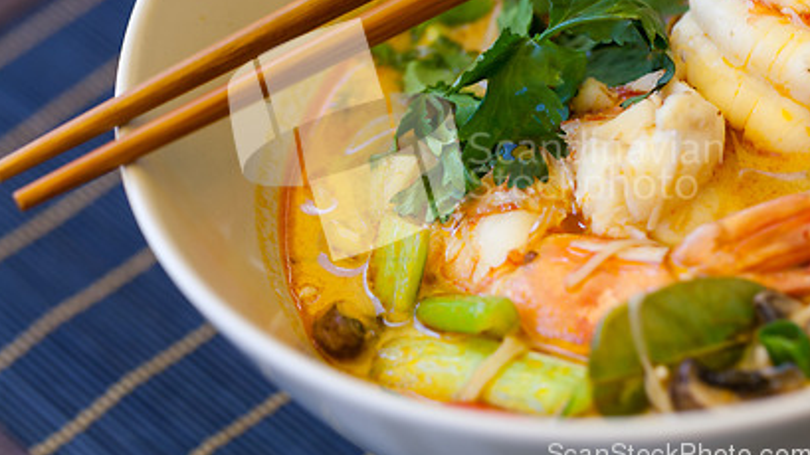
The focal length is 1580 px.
The sliced green onion @ x=470, y=315 measures 0.006 m across.
Along its longest axis, the sliced green onion @ x=470, y=315 measures 0.018 m.
Between the cooked shrimp @ x=715, y=248 and the green herb sprig @ x=549, y=64, the distance is 0.049 m.
